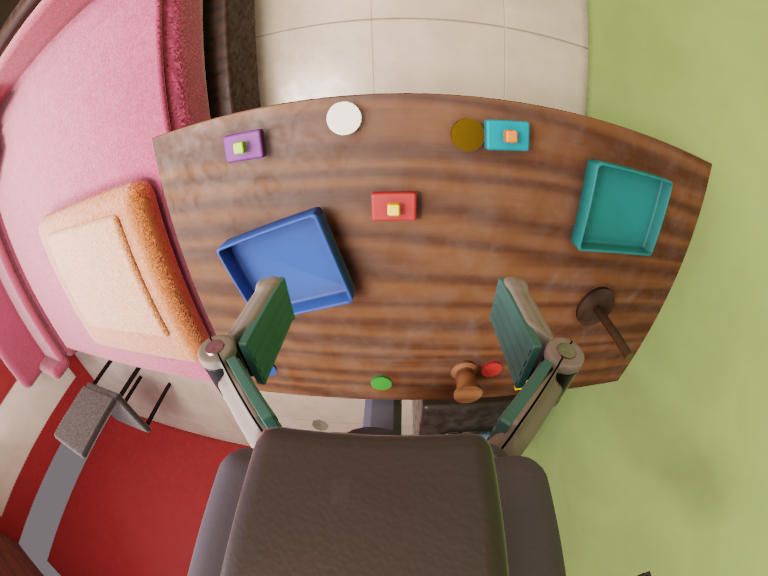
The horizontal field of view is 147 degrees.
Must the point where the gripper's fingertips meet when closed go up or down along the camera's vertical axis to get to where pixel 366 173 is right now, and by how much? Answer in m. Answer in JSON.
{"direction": "up", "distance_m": 0.155}

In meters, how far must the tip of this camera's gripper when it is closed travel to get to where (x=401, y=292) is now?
0.34

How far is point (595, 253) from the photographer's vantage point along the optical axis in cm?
41.6

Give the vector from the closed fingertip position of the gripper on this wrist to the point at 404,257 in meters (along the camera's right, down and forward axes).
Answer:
(0.027, -0.050, 0.306)

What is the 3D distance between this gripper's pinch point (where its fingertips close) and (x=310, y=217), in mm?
275

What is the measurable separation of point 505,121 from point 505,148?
0.04m

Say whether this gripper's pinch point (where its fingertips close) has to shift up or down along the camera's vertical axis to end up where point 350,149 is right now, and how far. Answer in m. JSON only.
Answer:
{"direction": "up", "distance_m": 0.183}

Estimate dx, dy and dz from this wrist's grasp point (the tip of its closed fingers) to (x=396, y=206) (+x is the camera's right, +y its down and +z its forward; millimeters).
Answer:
(13, -108, 234)

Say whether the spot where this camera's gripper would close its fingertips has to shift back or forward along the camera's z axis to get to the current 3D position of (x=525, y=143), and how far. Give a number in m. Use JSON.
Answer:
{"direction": "forward", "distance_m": 0.184}

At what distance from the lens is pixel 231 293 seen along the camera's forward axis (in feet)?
1.63

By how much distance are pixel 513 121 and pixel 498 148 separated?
4.2 cm

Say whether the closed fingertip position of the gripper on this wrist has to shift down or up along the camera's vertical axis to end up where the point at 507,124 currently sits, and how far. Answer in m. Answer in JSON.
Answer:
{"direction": "up", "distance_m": 0.207}

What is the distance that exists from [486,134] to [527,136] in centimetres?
5.5

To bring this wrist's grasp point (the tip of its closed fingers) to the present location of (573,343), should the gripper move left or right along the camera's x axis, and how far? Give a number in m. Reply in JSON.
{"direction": "right", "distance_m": 0.063}

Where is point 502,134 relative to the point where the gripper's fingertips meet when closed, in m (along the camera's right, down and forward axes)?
(0.144, -0.195, 0.181)

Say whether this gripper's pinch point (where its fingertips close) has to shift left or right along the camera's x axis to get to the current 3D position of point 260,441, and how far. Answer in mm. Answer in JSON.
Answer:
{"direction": "left", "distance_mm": 19}

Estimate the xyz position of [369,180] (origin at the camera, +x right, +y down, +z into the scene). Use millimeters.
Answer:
(-19, -142, 378)

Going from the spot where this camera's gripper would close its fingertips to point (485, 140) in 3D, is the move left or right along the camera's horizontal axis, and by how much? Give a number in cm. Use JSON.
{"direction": "right", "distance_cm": 12.4}

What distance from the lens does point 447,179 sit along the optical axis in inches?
14.63

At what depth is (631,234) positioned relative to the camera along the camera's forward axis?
0.38 metres
